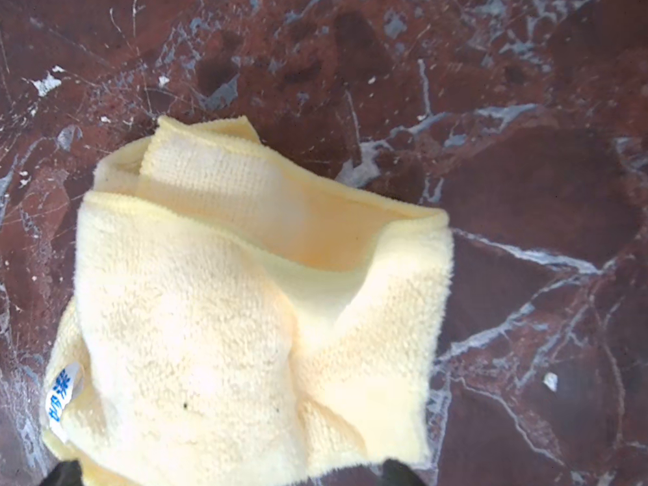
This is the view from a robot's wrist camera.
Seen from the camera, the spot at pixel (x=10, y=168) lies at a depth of 6.8 in.
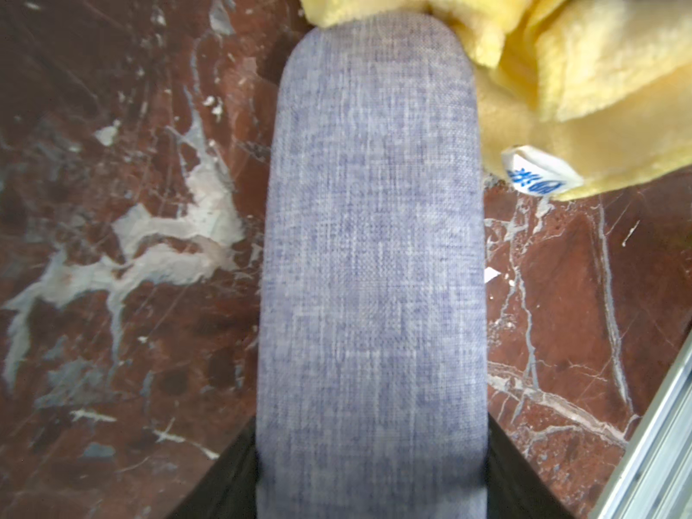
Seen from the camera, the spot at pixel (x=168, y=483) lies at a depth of 4.4 in.
